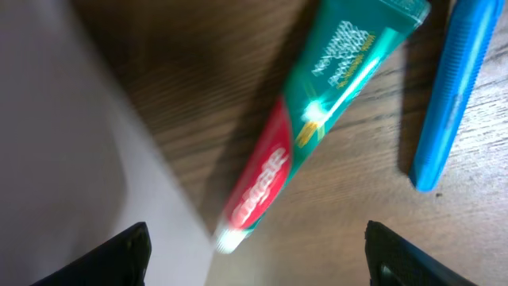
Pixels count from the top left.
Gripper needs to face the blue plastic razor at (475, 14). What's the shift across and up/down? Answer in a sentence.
Move the gripper 71 millimeters right and 74 millimeters up.

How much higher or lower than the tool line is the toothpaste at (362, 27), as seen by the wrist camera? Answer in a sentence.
Shift 70 millimeters up to line up.

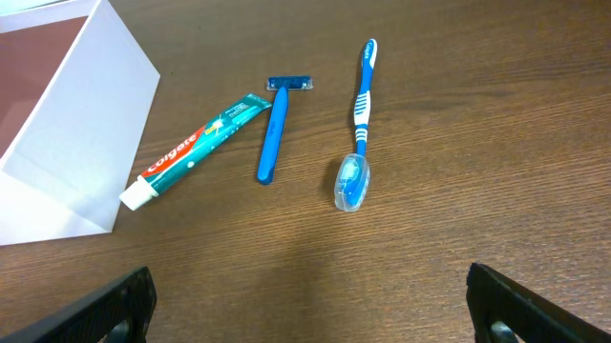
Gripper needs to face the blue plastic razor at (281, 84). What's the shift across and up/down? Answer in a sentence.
Move the gripper 22 millimeters left and 23 millimeters up.

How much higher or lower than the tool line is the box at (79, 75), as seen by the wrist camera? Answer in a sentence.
Shift 40 millimeters up to line up.

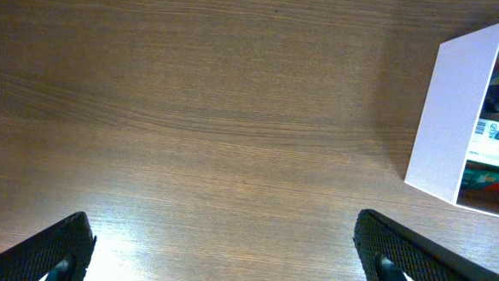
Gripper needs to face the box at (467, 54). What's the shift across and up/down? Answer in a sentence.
Move the gripper 268 millimeters right and 12 millimeters up.

